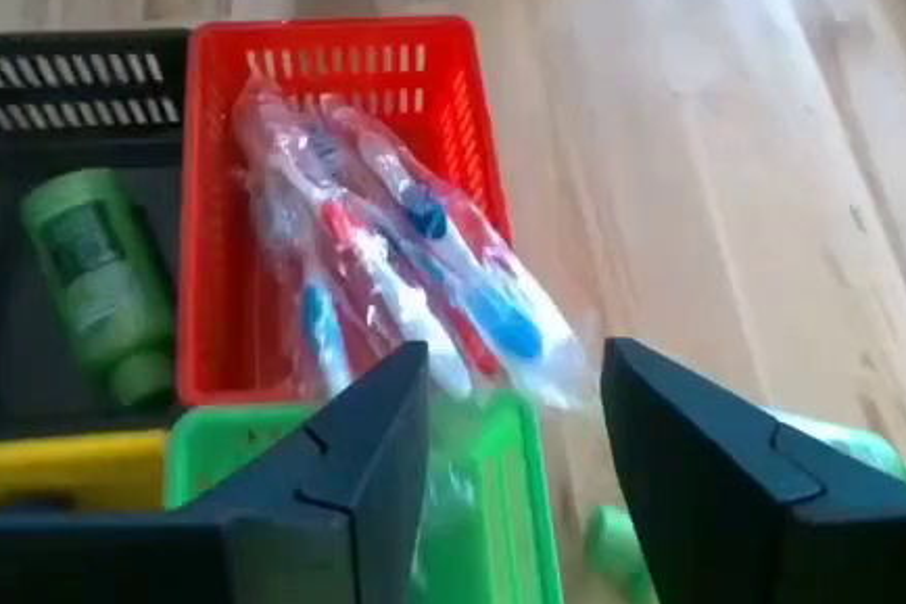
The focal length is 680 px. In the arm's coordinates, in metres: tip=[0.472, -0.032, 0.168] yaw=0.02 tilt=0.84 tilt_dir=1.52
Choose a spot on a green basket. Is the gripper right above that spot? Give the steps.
Green basket: at (487, 567)
Spot straight below the gripper: (459, 495)
Error right in the picture ≈ 0.012 m
Error up in the picture ≈ -0.024 m
Picture right, in the arm's axes = (cos(yaw), sin(yaw)) = (cos(0.02), sin(0.02)) = (1.000, 0.020)
Picture up, in the arm's axes = (-sin(yaw), cos(yaw)) = (-0.020, 1.000)
Move = error right × picture right + error up × picture up = 0.012 × (1.000, 0.020) + (-0.024) × (-0.020, 1.000) = (0.012, -0.024) m
New position = tip + move = (0.472, -0.032) + (0.012, -0.024) = (0.484, -0.056) m
Distance to move = √(0.012² + (-0.024)²) = 0.027 m
Lined up (within 0.02 m)? 0.027 ≥ 0.02, so no
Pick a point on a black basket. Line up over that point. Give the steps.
Black basket: at (5, 109)
Spot straight below the gripper: (459, 495)
Error right in the picture ≈ -0.193 m
Error up in the picture ≈ 0.146 m
Picture right, in the arm's axes = (cos(yaw), sin(yaw)) = (cos(0.02), sin(0.02)) = (1.000, 0.020)
Picture up, in the arm's axes = (-sin(yaw), cos(yaw)) = (-0.020, 1.000)
Move = error right × picture right + error up × picture up = -0.193 × (1.000, 0.020) + 0.146 × (-0.020, 1.000) = (-0.196, 0.142) m
New position = tip + move = (0.472, -0.032) + (-0.196, 0.142) = (0.276, 0.110) m
Distance to move = √((-0.196)² + 0.142²) = 0.242 m
Lined up before moving (within 0.02 m)? 0.242 ≥ 0.02, so no
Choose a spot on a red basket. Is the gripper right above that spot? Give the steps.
Red basket: at (391, 61)
Spot straight below the gripper: (459, 495)
Error right in the picture ≈ -0.033 m
Error up in the picture ≈ 0.172 m
Picture right, in the arm's axes = (cos(yaw), sin(yaw)) = (cos(0.02), sin(0.02)) = (1.000, 0.020)
Picture up, in the arm's axes = (-sin(yaw), cos(yaw)) = (-0.020, 1.000)
Move = error right × picture right + error up × picture up = -0.033 × (1.000, 0.020) + 0.172 × (-0.020, 1.000) = (-0.036, 0.171) m
New position = tip + move = (0.472, -0.032) + (-0.036, 0.171) = (0.436, 0.139) m
Distance to move = √((-0.036)² + 0.171²) = 0.175 m
Lined up (within 0.02 m)? 0.175 ≥ 0.02, so no
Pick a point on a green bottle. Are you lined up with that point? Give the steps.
Green bottle: at (107, 287)
Spot straight below the gripper: (459, 495)
Error right in the picture ≈ -0.134 m
Error up in the picture ≈ 0.068 m
Picture right, in the arm's axes = (cos(yaw), sin(yaw)) = (cos(0.02), sin(0.02)) = (1.000, 0.020)
Picture up, in the arm's axes = (-sin(yaw), cos(yaw)) = (-0.020, 1.000)
Move = error right × picture right + error up × picture up = -0.134 × (1.000, 0.020) + 0.068 × (-0.020, 1.000) = (-0.135, 0.065) m
New position = tip + move = (0.472, -0.032) + (-0.135, 0.065) = (0.337, 0.033) m
Distance to move = √((-0.135)² + 0.065²) = 0.150 m
Lined up (within 0.02 m)? 0.150 ≥ 0.02, so no
